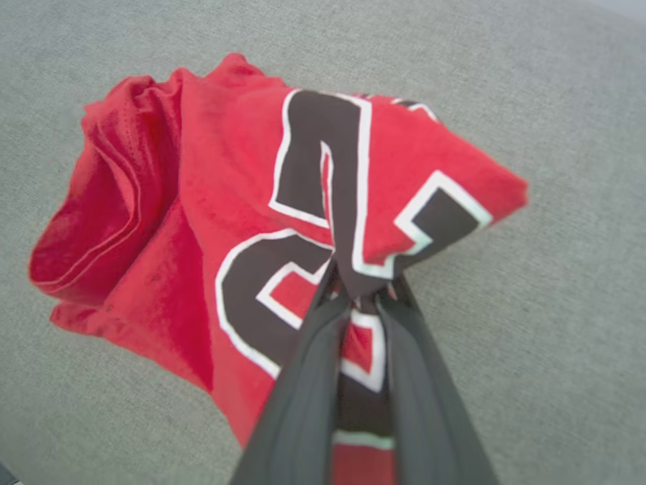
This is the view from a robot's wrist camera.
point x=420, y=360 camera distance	6.2 cm
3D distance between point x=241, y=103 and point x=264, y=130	2.4 cm
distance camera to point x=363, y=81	21.9 cm
